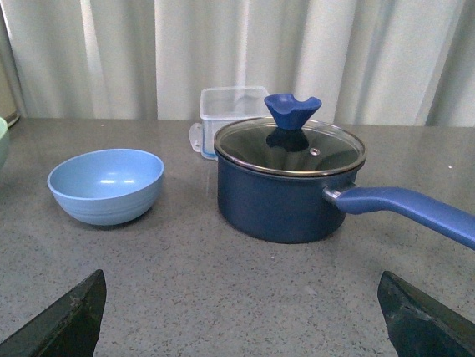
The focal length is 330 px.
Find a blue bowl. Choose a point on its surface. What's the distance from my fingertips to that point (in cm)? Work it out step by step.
Where the fingertips would meet: pixel (234, 279), depth: about 10.0 cm
Blue bowl: pixel (106, 187), depth: about 44.9 cm
Ahead = object depth - fingertip depth = 44.9 - 10.0 = 34.9 cm
Right of the fingertips: about -14.5 cm
Down from the fingertips: about -4.6 cm
Total distance = sqrt(ahead^2 + right^2 + down^2) = sqrt(34.9^2 + (-14.5)^2 + (-4.6)^2) = 38.1 cm
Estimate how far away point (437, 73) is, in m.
0.677
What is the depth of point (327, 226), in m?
0.360
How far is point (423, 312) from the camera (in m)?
0.081
